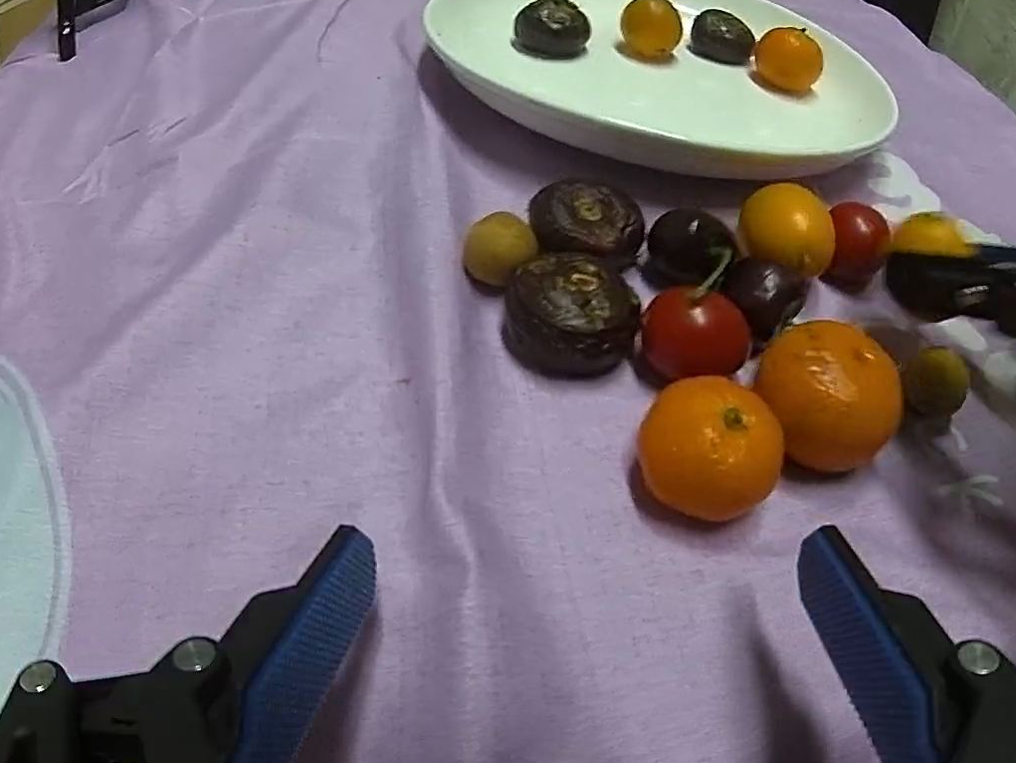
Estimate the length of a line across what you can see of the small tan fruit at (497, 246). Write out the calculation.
Real span ≈ 2.4 cm
Endpoints: (468, 274), (524, 222)
Span in pixels = √((524 - 468)² + (274 - 222)²) = 76 px
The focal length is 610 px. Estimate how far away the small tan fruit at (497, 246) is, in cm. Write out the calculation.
Distance = focal length · real span / span in pixels = 610 · 2.4 / 76 = 19.3 cm
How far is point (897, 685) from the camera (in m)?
0.069
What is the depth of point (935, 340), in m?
0.215
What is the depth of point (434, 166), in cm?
23.1
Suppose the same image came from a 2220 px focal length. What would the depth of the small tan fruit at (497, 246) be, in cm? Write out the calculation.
Distance = focal length · real span / span in pixels = 2220 · 2.4 / 76 = 70.1 cm
